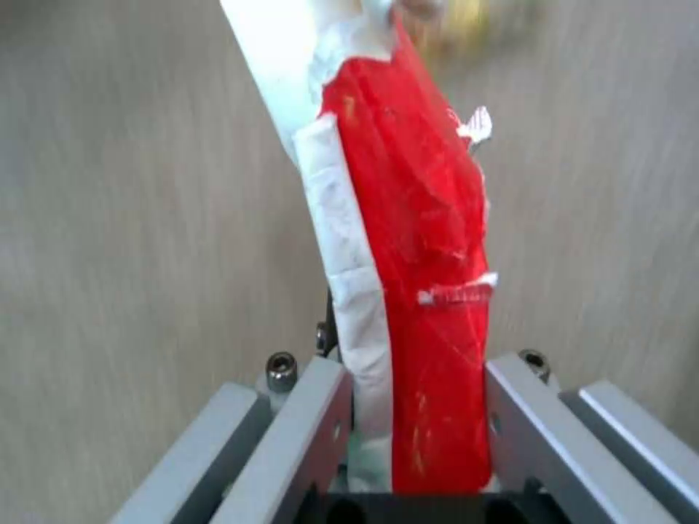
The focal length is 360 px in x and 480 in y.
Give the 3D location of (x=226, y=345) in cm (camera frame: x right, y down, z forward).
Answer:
(-8.1, 4.0, 23.3)

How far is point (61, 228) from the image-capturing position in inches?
9.94

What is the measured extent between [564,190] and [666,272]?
0.274 ft

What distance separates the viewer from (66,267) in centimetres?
24.4

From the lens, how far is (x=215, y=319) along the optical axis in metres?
0.237

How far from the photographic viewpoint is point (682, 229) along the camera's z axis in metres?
0.274

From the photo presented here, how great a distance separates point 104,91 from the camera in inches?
11.46

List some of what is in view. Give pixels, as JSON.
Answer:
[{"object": "carton", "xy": [415, 276]}]

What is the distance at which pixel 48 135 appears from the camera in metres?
0.275

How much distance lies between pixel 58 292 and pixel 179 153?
10.9 centimetres

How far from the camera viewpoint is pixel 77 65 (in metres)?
0.298

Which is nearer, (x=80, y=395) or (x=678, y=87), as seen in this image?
(x=80, y=395)

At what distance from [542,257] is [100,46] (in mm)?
388

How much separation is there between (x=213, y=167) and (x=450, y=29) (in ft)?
0.759

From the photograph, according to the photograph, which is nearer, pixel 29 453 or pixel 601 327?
pixel 29 453

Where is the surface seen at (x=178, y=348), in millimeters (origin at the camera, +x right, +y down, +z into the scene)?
(-111, 42, 230)

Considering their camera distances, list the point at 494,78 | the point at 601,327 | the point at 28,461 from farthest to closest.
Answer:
1. the point at 494,78
2. the point at 601,327
3. the point at 28,461

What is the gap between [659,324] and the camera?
250mm
